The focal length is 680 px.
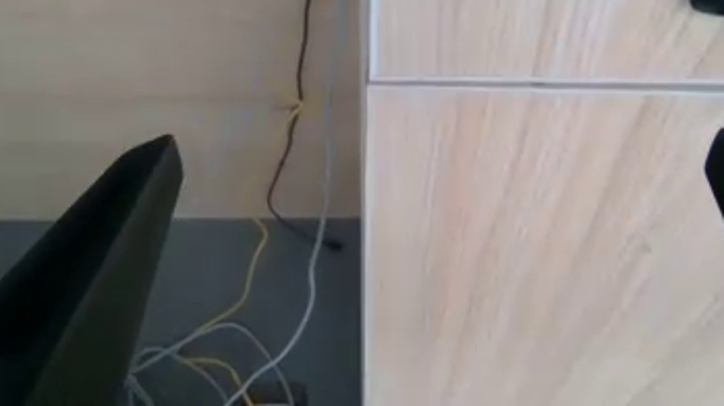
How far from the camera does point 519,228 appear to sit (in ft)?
1.649

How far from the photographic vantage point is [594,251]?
0.534m

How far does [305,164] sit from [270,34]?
28.9 cm

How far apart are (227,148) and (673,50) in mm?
902

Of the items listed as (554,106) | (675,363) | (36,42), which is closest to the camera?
(554,106)

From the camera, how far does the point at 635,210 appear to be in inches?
19.25

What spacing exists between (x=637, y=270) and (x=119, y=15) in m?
0.761

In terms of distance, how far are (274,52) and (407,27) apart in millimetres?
686

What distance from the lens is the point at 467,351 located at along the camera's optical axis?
0.680 meters

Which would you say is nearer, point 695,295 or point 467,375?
point 695,295

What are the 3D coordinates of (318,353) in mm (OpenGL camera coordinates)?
(-71, -255, -1183)

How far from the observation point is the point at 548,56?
14.41 inches

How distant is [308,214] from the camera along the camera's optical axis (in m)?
1.321

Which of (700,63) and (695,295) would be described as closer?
(700,63)

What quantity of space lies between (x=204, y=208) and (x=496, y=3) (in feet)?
3.425

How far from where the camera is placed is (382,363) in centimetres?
70.0

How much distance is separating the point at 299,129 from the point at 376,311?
58.1cm

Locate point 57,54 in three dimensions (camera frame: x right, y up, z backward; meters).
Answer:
(-0.441, 0.218, -1.014)

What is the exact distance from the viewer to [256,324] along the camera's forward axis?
1.215 meters

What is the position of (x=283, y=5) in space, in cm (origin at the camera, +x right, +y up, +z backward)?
(-10.6, 27.4, -93.9)

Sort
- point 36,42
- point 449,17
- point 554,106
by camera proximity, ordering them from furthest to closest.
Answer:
point 36,42, point 554,106, point 449,17

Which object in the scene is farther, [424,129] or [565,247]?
[565,247]

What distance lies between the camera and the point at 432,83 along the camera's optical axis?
15.01 inches
